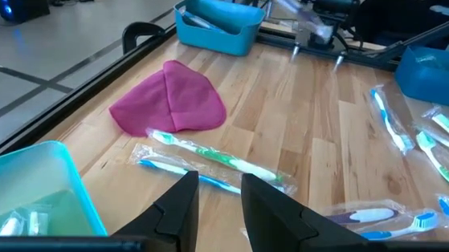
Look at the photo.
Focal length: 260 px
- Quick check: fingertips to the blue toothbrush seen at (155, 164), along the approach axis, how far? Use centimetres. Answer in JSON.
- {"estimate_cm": 20.7}
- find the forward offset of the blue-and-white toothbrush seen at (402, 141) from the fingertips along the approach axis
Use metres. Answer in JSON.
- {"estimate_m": 0.284}
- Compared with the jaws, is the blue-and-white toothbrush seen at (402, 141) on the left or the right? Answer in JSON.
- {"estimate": "right"}
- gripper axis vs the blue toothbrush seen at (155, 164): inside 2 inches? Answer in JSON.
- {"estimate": false}
